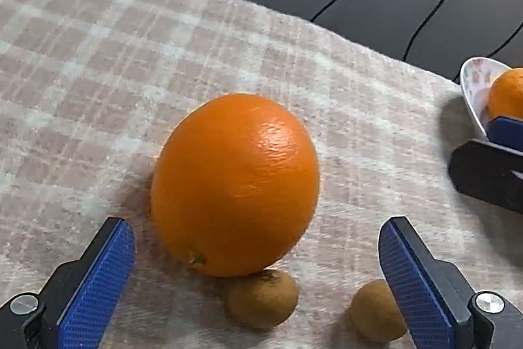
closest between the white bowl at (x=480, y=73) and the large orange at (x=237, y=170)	The large orange
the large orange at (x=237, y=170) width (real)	6 cm
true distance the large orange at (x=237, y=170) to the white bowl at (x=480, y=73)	28 cm
